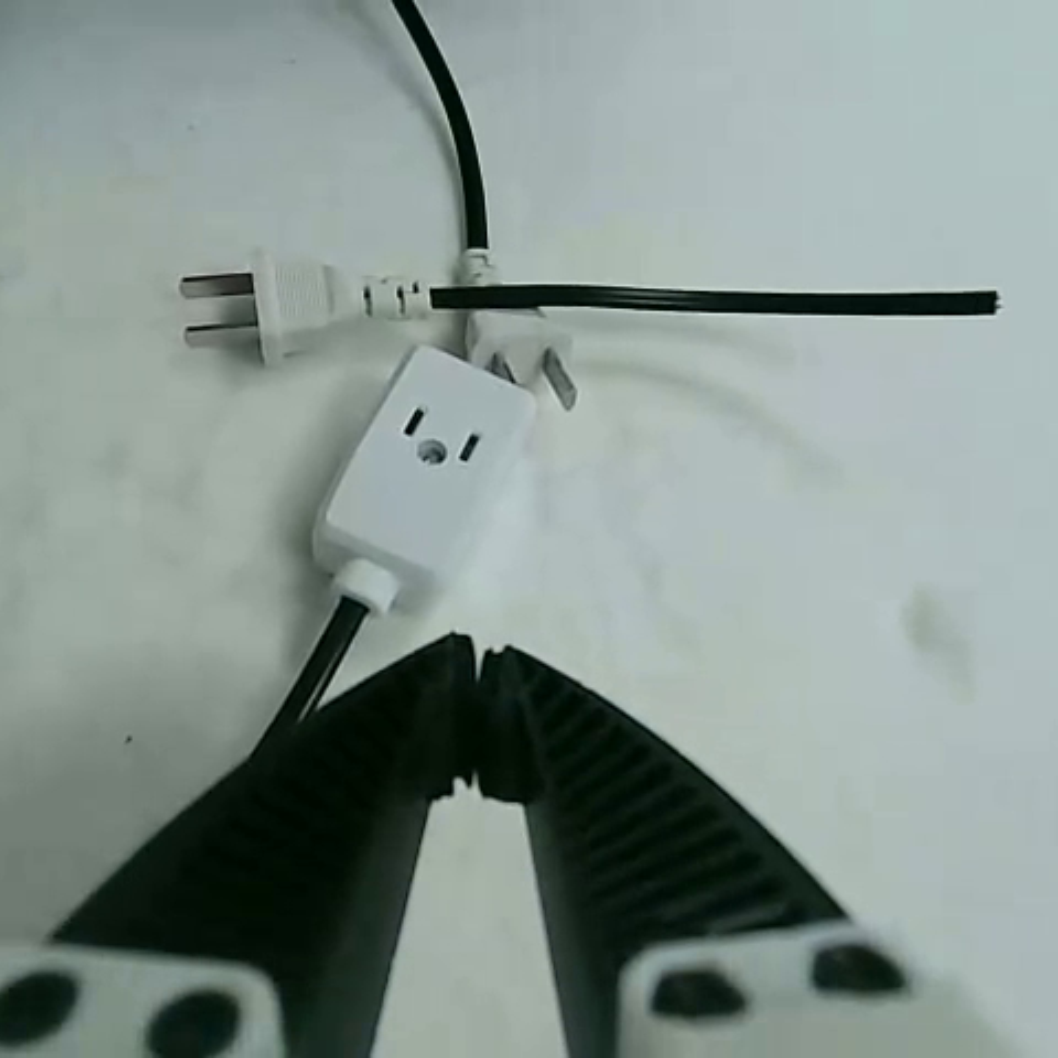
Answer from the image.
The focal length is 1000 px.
Query: Estimate the plug seen at column 404, row 512's real width, not how big it looks in the image. I need it in cm.
Result: Approx. 2.7 cm
